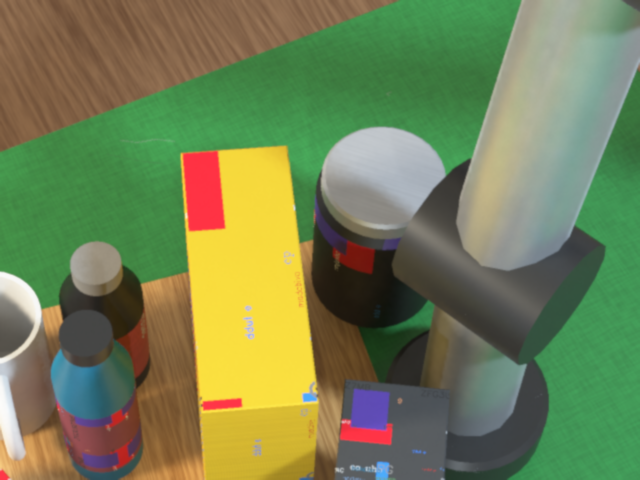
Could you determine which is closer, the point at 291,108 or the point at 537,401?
the point at 537,401

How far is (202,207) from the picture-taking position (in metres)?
0.916

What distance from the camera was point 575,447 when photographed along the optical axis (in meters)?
1.066

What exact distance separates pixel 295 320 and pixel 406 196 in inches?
6.50

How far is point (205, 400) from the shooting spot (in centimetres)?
85.2

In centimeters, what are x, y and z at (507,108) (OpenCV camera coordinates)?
(9.0, -6.3, 79.8)

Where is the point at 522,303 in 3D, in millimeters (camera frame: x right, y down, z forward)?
(106, 33, 864)

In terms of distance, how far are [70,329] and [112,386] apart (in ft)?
0.148

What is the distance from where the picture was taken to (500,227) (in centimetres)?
84.7

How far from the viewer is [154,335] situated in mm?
1098

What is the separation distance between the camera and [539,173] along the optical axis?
0.810 metres

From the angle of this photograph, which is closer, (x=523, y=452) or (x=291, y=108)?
(x=523, y=452)

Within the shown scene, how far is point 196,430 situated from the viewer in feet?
3.485

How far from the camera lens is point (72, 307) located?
0.996 meters

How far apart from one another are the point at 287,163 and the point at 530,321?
0.169 metres

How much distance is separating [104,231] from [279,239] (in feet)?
0.878
